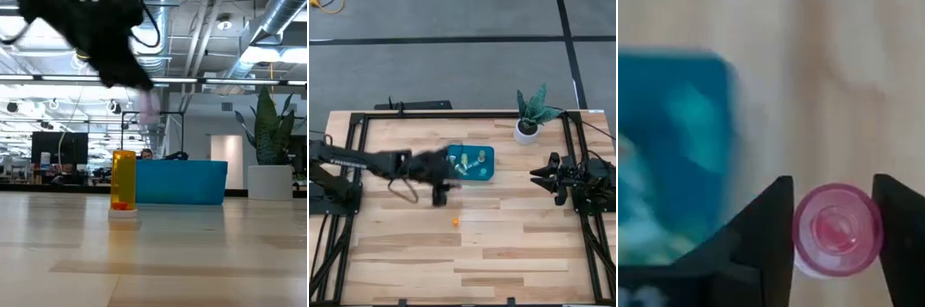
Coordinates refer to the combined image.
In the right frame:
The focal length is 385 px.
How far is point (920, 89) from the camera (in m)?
0.310
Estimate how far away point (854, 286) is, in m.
0.239
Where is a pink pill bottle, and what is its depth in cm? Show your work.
Pixel: (836, 230)
Endpoints: (837, 184), (837, 276)
Size in the image = 276 - 184 = 92 px
Real size: about 2.2 cm
Depth = focal length * real size / size in the image = 385 * 2.2 / 92 = 9.2 cm
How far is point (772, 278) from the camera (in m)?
0.070
